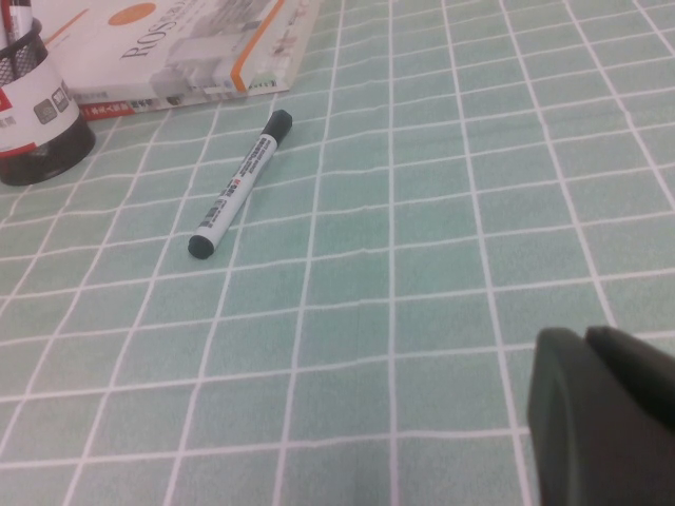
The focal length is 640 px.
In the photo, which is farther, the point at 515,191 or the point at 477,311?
the point at 515,191

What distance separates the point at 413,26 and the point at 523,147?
214 mm

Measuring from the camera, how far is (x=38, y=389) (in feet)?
1.06

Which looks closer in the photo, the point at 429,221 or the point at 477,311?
the point at 477,311

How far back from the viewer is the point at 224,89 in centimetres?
51.4

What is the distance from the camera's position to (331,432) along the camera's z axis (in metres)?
0.27

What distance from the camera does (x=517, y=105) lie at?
422mm

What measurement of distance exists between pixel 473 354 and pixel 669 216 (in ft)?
0.41

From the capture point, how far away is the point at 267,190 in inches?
16.34

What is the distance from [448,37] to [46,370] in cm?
38.9

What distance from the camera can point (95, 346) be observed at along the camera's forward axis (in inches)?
13.41

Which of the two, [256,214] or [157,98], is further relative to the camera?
[157,98]

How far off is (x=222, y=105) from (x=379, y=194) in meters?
0.20

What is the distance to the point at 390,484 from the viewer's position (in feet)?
0.80

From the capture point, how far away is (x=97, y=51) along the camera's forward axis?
594mm

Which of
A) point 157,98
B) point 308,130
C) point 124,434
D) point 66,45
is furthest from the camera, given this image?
point 66,45

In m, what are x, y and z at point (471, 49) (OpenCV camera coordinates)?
(0.111, -0.164, 0.498)

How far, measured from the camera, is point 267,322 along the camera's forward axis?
0.33 m

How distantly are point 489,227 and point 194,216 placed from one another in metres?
0.19

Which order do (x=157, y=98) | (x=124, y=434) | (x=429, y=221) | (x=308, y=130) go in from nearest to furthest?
(x=124, y=434), (x=429, y=221), (x=308, y=130), (x=157, y=98)

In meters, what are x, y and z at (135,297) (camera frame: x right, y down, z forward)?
(-0.110, 0.021, 0.363)

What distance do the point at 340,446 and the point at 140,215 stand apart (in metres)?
0.24

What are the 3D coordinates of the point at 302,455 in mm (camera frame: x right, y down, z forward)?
(-11, 80, 261)
